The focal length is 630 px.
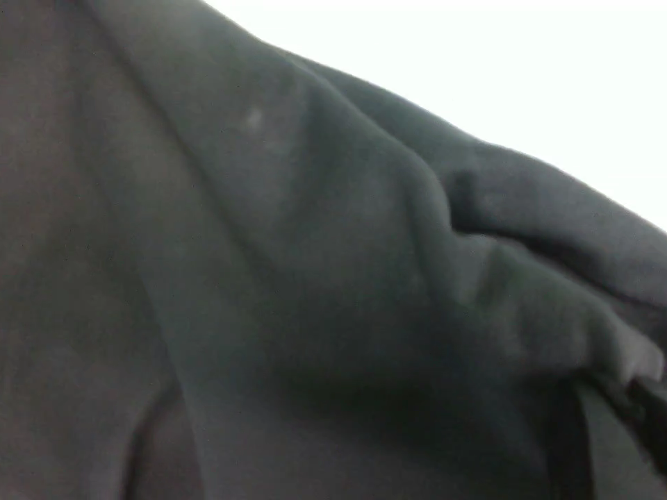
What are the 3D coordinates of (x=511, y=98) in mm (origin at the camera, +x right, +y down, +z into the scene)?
(54, -46, 190)

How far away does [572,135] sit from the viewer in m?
0.188

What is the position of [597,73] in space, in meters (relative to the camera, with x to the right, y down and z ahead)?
(0.080, -0.053, 0.188)

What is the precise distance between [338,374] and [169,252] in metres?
0.053

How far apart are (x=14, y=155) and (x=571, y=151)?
0.512 feet

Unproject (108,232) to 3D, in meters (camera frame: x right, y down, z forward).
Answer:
(-0.058, -0.004, 0.168)

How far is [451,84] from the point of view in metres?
0.191

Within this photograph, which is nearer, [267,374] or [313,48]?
[267,374]

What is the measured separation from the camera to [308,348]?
14.6 cm

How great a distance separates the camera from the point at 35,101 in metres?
0.173

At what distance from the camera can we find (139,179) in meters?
0.165

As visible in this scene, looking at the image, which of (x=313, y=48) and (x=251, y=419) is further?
(x=313, y=48)

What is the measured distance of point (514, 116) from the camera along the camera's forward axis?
18.9 centimetres

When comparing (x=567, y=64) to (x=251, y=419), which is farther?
(x=567, y=64)

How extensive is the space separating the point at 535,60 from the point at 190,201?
11.1 centimetres

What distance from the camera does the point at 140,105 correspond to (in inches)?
6.60

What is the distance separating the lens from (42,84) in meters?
0.173

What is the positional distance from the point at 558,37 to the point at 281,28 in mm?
84

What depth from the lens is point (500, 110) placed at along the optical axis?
0.190 metres

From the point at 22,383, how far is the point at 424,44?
14.6 centimetres
